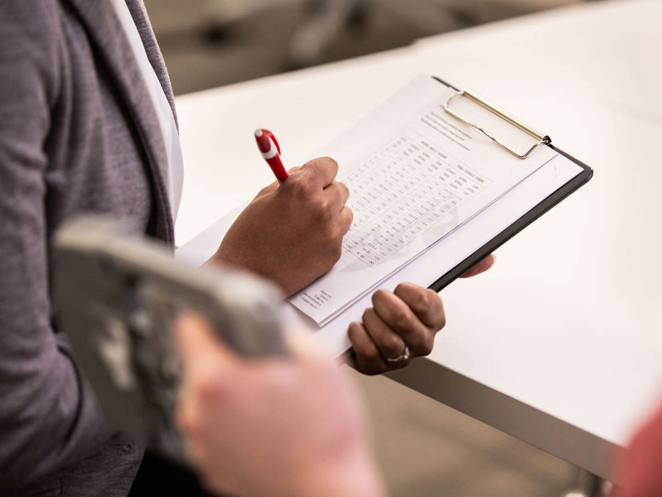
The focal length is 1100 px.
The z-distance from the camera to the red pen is 98 cm.
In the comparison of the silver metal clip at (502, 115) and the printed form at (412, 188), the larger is the printed form.
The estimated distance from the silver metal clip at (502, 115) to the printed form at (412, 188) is 12 cm.
